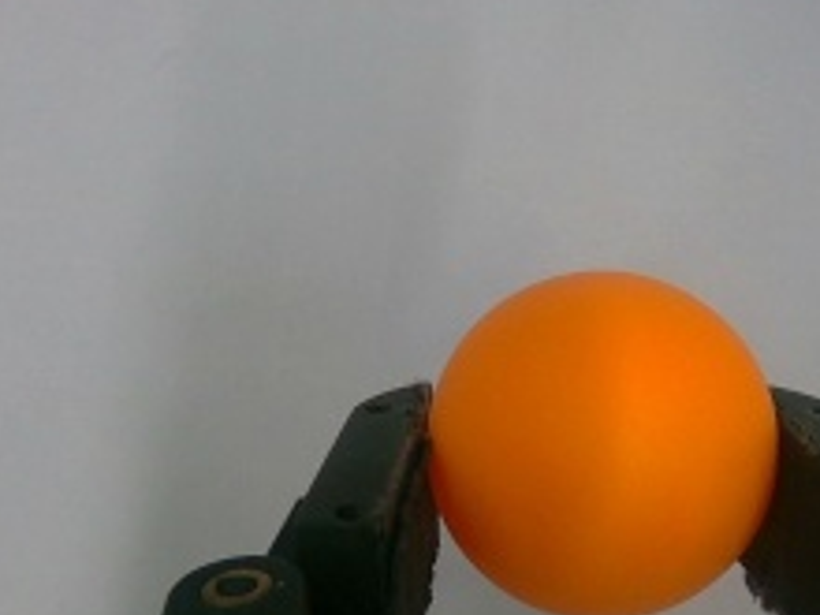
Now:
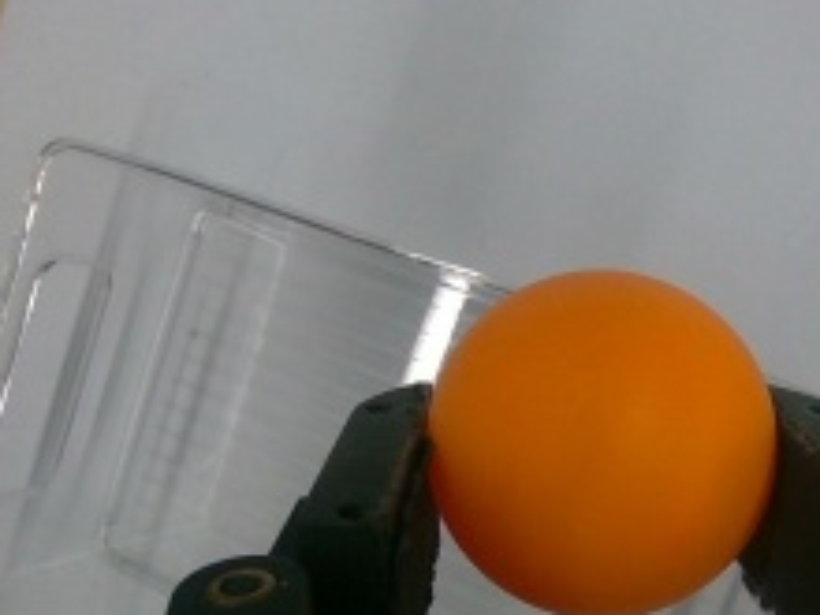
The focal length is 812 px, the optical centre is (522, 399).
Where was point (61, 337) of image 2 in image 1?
out of view
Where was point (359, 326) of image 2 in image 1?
out of view
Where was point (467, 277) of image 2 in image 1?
out of view
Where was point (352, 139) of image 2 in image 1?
out of view
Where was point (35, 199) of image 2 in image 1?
out of view
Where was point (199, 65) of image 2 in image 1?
out of view
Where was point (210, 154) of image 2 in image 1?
out of view
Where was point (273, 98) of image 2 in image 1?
out of view
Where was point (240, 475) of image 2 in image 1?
out of view
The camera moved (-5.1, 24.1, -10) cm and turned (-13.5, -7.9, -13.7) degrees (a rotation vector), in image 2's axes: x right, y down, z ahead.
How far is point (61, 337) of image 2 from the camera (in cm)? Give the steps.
Same point in image 1: out of view, so can't triangulate
Depth by eye ≈ 34.0 cm
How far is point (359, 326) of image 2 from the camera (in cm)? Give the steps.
Same point in image 1: out of view, so can't triangulate
Depth by eye ≈ 30.5 cm
